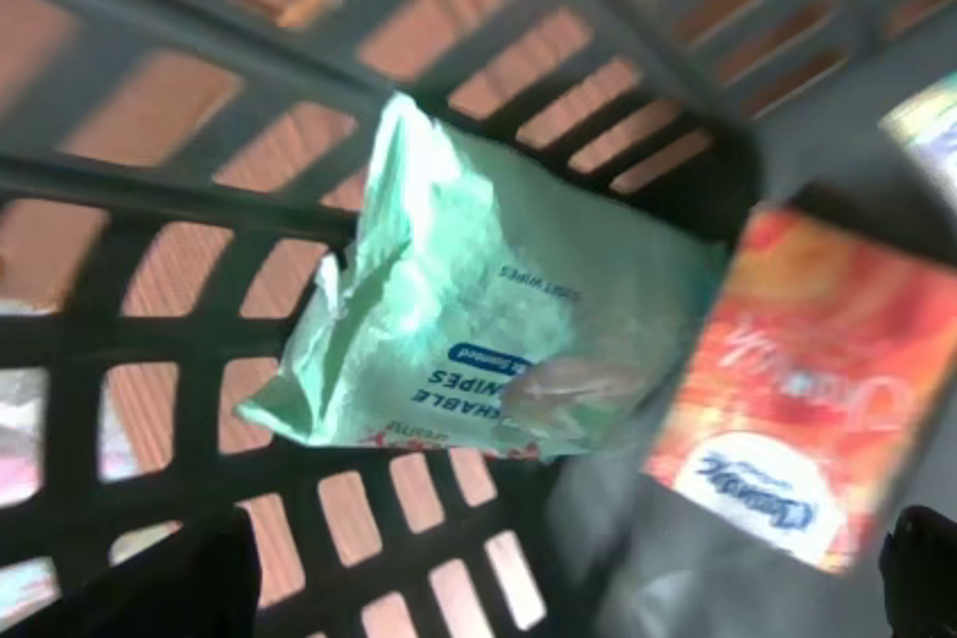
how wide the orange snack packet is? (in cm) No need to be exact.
5
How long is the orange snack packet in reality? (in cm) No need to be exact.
7
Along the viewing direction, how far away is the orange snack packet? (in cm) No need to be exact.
16
